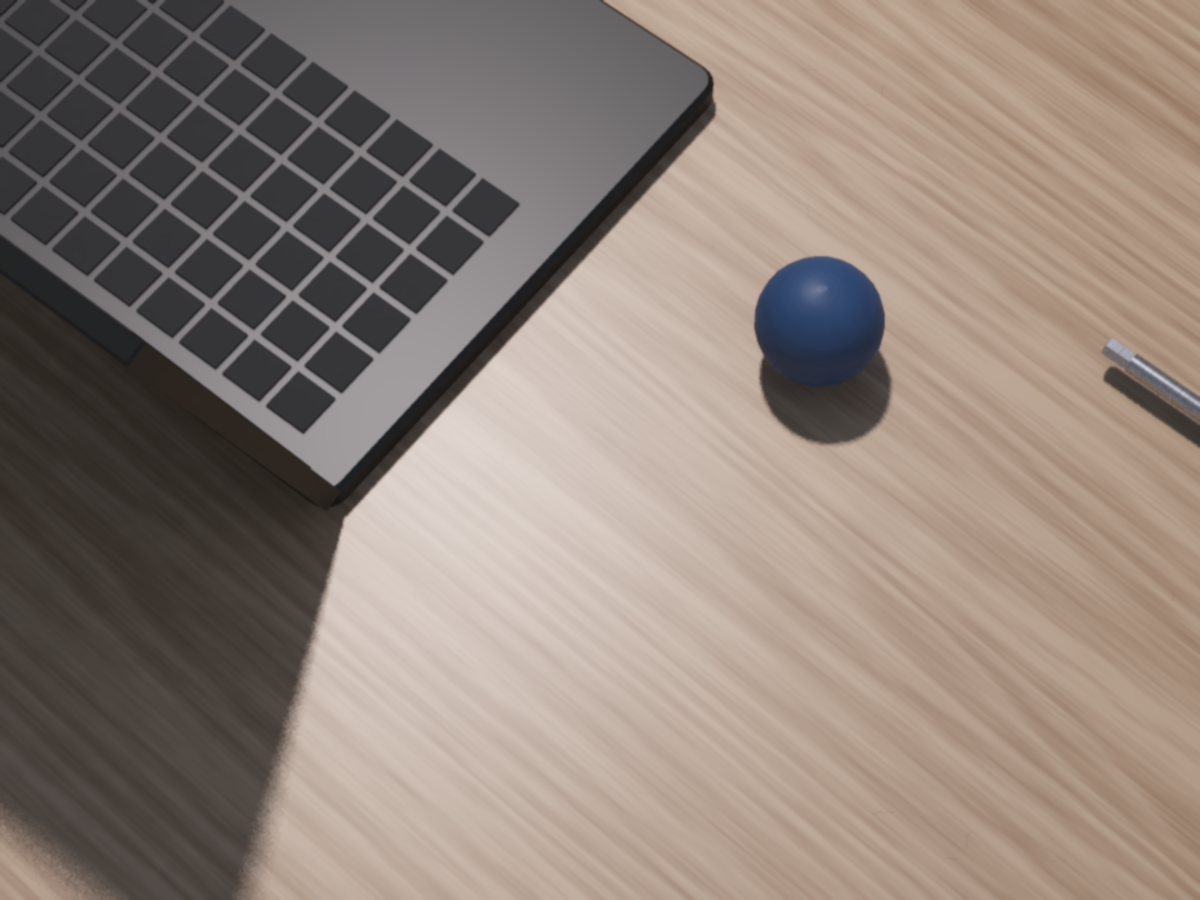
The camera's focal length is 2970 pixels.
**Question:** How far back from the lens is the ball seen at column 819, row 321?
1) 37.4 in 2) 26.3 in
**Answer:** 1) 37.4 in

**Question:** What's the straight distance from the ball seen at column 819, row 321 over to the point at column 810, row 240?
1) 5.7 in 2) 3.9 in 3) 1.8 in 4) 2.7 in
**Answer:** 4) 2.7 in

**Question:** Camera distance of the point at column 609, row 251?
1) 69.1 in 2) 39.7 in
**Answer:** 2) 39.7 in

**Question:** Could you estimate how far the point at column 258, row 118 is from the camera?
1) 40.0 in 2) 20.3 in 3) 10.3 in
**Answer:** 1) 40.0 in

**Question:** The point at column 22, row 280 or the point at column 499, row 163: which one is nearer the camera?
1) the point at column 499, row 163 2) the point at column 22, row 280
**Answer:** 2) the point at column 22, row 280

